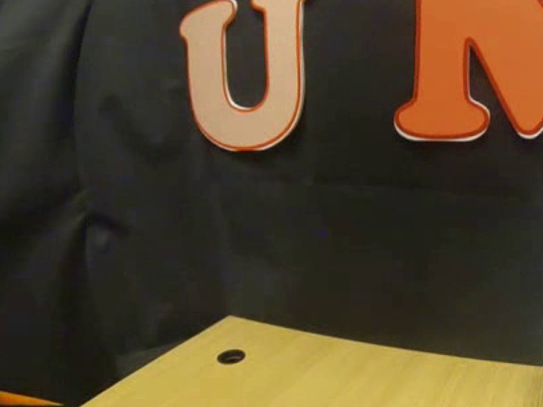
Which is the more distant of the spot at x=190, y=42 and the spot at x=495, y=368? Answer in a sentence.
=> Of the spot at x=190, y=42 and the spot at x=495, y=368, the one farther from the camera is the spot at x=190, y=42.
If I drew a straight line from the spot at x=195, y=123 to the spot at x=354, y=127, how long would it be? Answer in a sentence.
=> Measured point to point, the spot at x=195, y=123 and the spot at x=354, y=127 are 0.315 m apart.
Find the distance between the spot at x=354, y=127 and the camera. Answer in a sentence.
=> From the viewpoint of this photo, the spot at x=354, y=127 is 0.527 m away.
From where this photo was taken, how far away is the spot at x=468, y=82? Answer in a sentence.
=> Seen from the camera, the spot at x=468, y=82 lies at a depth of 0.414 m.
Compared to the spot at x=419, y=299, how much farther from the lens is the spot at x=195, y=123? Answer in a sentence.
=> The additional distance from the camera to the spot at x=195, y=123, beyond the spot at x=419, y=299, is 0.178 m.
